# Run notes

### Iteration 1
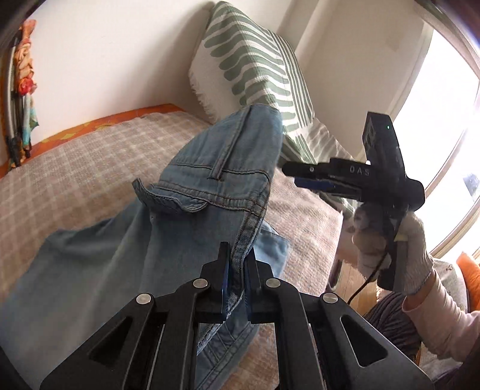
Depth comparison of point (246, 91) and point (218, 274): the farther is point (246, 91).
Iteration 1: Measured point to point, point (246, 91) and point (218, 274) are 20 inches apart.

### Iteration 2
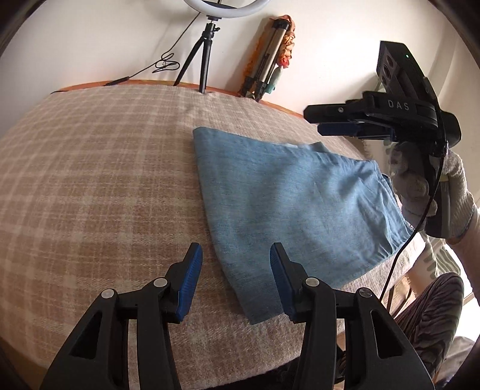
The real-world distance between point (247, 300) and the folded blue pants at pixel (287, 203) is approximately 5 inches.
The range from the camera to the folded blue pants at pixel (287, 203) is 8 inches.
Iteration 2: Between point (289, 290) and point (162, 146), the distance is 9 inches.
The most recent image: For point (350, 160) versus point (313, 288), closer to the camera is point (313, 288).
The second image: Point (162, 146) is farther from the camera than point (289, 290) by 6 inches.
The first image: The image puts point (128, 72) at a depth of 14 inches.
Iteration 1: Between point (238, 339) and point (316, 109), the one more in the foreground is point (238, 339).
